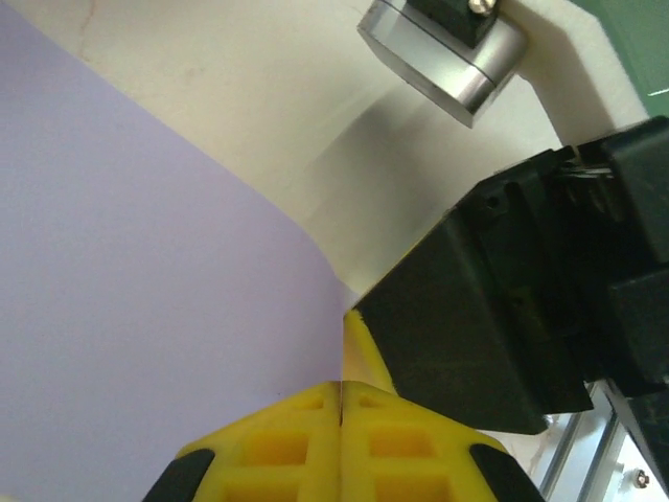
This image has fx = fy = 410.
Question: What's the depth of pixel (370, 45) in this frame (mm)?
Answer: about 118 mm

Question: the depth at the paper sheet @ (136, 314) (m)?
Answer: about 0.120 m

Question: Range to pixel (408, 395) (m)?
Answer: about 0.113 m

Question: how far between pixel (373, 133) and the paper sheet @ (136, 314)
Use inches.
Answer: about 4.4 in

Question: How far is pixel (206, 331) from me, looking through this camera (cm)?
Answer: about 12.9 cm

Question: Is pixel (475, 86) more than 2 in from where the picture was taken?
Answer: yes

